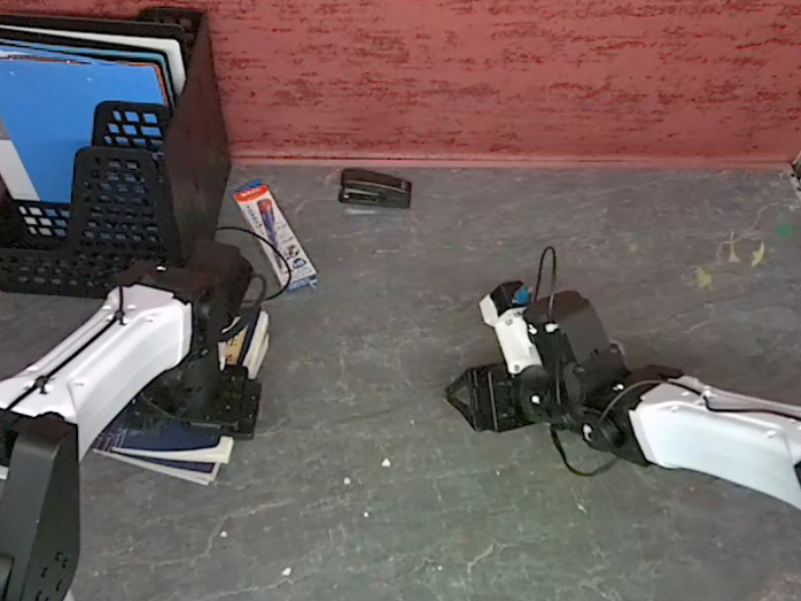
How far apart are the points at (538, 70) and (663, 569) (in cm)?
63.4
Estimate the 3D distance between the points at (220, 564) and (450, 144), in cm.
66.7
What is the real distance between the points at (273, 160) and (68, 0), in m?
0.366
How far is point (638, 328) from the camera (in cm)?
106.5
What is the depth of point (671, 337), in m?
1.053
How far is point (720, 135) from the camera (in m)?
1.223
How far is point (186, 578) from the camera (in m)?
0.861
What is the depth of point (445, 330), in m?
1.055
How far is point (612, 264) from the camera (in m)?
1.126
